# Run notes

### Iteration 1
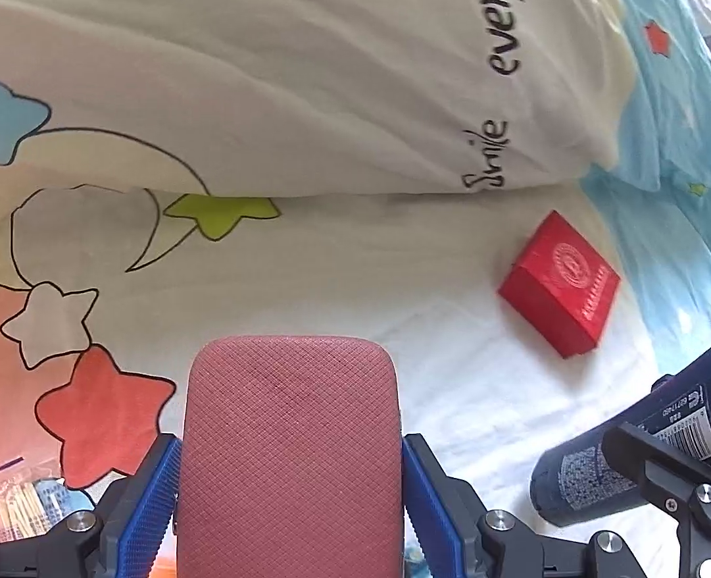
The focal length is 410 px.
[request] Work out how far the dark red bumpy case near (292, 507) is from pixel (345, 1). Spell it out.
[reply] nineteen centimetres
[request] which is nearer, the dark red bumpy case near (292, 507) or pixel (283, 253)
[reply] the dark red bumpy case near (292, 507)
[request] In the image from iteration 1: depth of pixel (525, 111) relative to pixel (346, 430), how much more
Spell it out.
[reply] ten centimetres

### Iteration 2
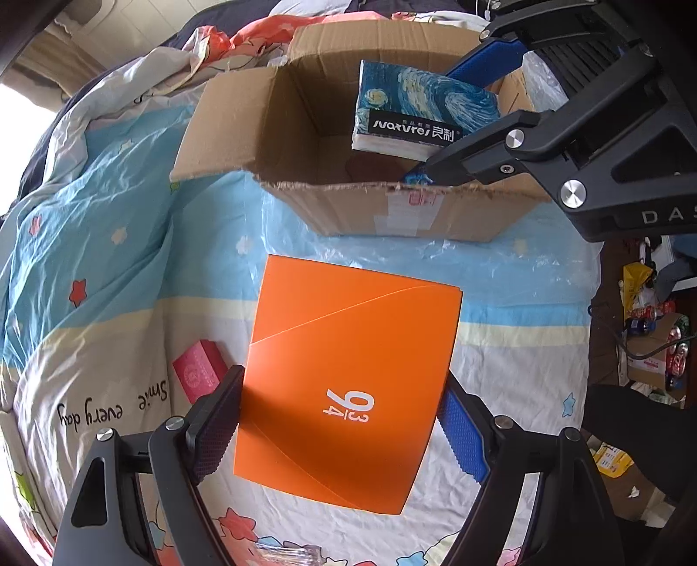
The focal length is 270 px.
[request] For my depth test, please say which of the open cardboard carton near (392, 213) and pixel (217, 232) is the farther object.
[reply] pixel (217, 232)
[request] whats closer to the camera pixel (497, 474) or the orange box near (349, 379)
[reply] pixel (497, 474)
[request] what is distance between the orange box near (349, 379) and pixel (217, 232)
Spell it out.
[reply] thirty-five centimetres
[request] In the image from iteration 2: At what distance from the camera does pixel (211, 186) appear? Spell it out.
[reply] thirty-six centimetres
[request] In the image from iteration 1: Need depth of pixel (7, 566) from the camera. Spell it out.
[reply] four centimetres

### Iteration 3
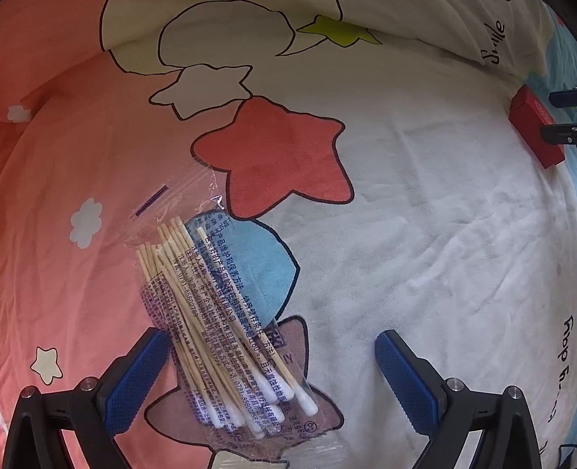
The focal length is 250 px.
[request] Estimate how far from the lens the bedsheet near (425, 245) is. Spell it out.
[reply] twelve centimetres
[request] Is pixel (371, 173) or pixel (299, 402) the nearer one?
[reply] pixel (299, 402)

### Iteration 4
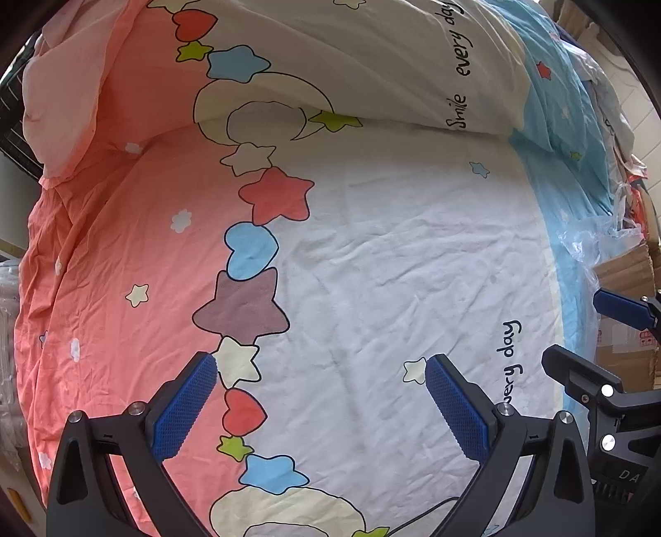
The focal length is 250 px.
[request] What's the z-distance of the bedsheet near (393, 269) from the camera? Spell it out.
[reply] twenty-four centimetres
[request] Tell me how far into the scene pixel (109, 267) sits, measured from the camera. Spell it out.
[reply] twenty-four centimetres
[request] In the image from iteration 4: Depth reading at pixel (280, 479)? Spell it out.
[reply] nineteen centimetres
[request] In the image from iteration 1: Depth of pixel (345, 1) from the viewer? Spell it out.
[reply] fourteen centimetres
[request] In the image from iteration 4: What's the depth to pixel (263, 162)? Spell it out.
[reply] twenty-seven centimetres
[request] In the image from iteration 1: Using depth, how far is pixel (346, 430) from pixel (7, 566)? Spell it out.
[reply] nine centimetres
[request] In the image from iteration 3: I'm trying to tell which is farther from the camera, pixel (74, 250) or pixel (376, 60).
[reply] pixel (376, 60)
